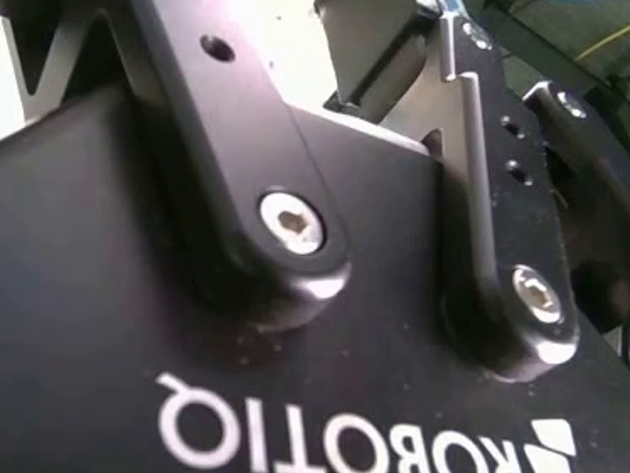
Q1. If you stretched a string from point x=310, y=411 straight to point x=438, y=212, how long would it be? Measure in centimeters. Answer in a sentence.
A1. The direct distance between point x=310, y=411 and point x=438, y=212 works out to 4.5 centimetres.

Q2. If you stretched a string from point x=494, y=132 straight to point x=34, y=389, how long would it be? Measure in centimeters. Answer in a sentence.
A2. The direct distance between point x=494, y=132 and point x=34, y=389 works out to 8.5 centimetres.

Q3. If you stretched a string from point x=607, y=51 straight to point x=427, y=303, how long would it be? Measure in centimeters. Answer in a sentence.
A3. The direct distance between point x=607, y=51 and point x=427, y=303 works out to 146.5 centimetres.

